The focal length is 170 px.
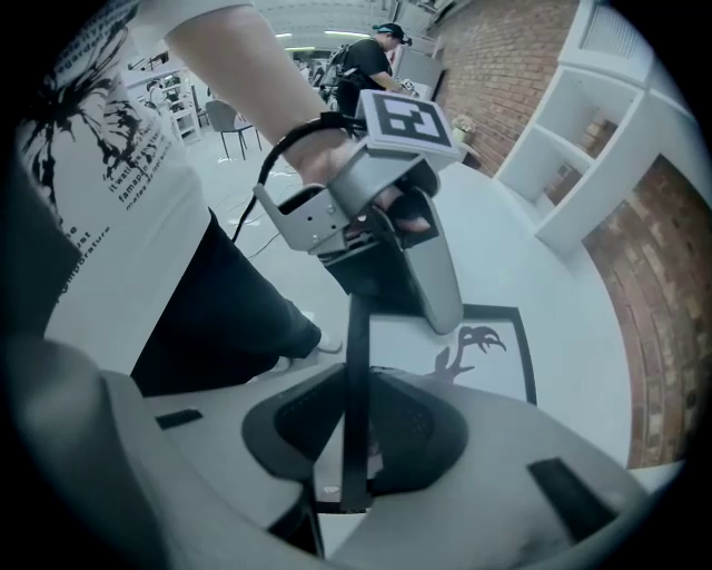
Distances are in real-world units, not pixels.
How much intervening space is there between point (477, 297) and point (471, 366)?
95 mm

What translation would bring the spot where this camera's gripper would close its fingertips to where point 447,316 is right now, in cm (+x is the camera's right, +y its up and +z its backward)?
(7.3, 2.5, -0.4)

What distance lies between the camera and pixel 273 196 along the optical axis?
137.0 cm

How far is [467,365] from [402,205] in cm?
15.2

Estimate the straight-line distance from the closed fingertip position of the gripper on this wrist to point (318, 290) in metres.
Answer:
0.967

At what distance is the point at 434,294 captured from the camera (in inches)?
4.14

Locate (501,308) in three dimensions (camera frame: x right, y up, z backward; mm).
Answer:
(160, -34, -148)

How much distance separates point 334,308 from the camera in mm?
1007

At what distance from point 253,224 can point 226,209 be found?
40.1 cm

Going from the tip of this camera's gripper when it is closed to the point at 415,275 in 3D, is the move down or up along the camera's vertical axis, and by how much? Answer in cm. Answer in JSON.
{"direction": "up", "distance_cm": 5.5}

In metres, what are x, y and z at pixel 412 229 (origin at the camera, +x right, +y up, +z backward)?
(0.036, 0.030, -0.100)

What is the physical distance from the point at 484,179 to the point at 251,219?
153.4 cm

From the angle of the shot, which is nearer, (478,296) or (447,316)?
(447,316)

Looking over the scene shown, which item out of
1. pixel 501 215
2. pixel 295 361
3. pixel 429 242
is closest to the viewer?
pixel 429 242

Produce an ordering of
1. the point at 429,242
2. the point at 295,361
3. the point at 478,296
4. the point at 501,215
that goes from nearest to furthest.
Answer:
1. the point at 429,242
2. the point at 478,296
3. the point at 501,215
4. the point at 295,361

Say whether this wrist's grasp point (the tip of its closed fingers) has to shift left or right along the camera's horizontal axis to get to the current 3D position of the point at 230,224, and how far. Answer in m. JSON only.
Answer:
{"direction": "left", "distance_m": 1.043}

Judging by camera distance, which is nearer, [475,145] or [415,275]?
[415,275]

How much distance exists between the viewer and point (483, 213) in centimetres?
30.4

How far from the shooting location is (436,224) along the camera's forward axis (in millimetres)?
94

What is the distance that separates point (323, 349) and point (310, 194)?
87.9cm

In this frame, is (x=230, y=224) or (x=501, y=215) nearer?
(x=501, y=215)

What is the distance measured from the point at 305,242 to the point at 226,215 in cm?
167.1

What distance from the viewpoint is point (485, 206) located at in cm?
32.5

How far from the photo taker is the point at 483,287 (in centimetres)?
19.7

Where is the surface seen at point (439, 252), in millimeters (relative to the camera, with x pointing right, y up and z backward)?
(53, 16, -97)

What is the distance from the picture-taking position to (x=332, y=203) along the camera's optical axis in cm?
9.7

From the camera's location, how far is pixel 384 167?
82mm
